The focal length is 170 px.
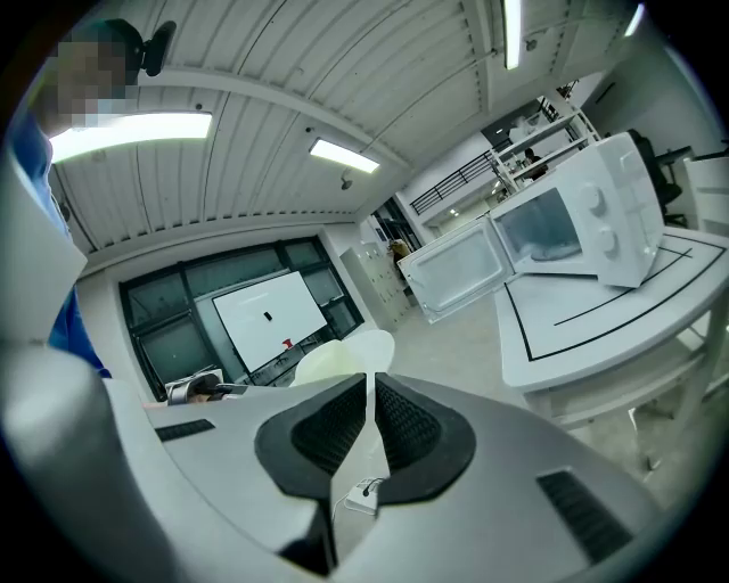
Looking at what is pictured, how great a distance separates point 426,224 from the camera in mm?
4874

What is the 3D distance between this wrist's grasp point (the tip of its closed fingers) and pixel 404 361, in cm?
181.0

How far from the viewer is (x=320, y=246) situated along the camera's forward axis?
3130mm

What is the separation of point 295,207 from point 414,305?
2762mm

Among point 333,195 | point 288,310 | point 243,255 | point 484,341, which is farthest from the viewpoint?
point 333,195

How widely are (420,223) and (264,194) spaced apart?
14.050 feet

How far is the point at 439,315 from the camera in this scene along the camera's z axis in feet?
1.711

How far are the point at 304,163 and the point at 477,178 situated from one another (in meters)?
4.520

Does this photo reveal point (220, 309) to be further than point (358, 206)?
No

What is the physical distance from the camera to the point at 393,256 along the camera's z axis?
3.820 meters

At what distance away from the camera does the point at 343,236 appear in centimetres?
329.3

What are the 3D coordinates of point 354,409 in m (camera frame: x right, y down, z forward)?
(-0.007, 0.071, 0.089)

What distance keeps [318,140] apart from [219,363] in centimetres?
248.8

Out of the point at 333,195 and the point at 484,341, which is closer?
the point at 484,341

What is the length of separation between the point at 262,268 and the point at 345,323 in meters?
1.659

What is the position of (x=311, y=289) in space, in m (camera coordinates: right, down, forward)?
(-0.908, -0.007, 2.747)

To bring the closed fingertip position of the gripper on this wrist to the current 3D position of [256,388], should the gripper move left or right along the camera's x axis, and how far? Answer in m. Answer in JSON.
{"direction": "left", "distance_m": 0.103}

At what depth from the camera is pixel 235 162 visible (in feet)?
3.676

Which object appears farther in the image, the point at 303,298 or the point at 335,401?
the point at 303,298

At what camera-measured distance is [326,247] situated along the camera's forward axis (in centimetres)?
308.9

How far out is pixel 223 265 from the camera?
1.922 metres

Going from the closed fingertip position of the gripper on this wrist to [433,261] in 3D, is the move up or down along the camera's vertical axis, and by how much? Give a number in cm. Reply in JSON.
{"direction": "up", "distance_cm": 14.4}

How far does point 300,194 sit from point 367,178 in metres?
1.168

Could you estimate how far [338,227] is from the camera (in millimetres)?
3300

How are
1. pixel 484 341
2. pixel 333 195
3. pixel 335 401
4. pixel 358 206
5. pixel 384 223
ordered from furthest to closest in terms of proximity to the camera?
pixel 384 223, pixel 358 206, pixel 333 195, pixel 484 341, pixel 335 401

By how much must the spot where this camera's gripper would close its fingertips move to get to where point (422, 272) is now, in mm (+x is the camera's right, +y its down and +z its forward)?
(180, -108, 413)

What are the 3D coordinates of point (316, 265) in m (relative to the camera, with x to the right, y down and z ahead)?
(-0.892, -0.430, 2.937)
